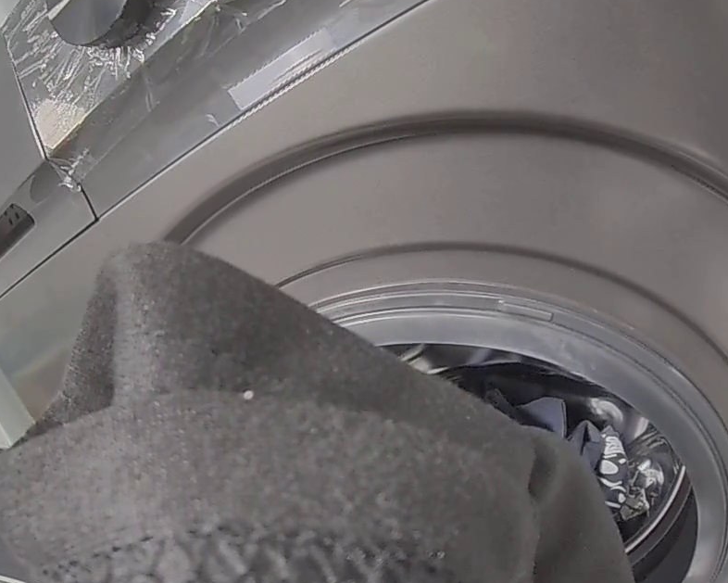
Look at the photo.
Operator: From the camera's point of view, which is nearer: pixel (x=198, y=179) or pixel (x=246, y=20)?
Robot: pixel (x=246, y=20)
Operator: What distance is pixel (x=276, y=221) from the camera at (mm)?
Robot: 209
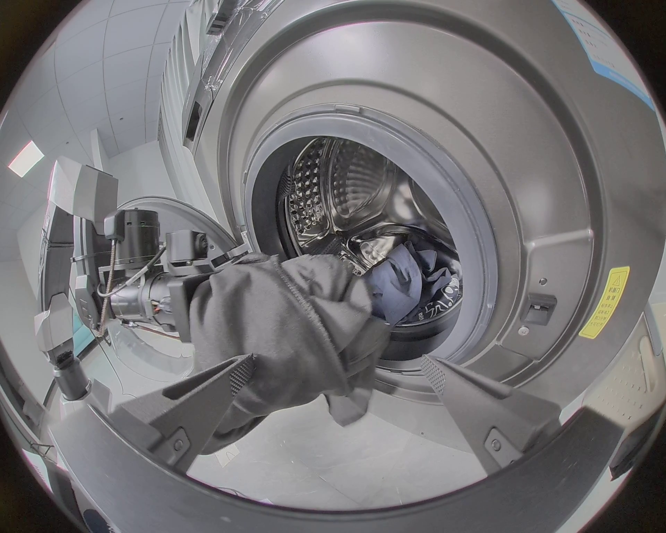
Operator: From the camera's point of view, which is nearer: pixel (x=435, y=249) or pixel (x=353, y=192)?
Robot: pixel (x=435, y=249)
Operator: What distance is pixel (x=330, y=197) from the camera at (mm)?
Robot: 536
